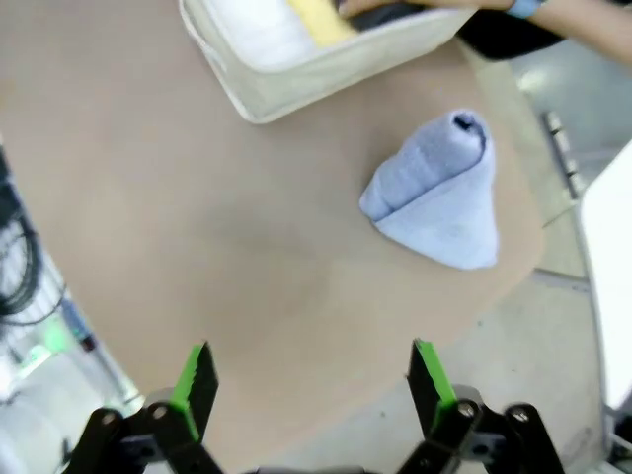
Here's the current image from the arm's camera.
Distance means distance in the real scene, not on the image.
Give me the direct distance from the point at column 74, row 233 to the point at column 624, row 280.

38.5 inches

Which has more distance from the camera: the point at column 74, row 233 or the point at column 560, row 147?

the point at column 560, row 147

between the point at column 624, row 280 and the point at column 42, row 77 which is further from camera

the point at column 624, row 280

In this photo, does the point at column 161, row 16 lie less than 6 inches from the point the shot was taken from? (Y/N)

N

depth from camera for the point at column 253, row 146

15.0 inches

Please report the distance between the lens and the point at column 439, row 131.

9.6 inches

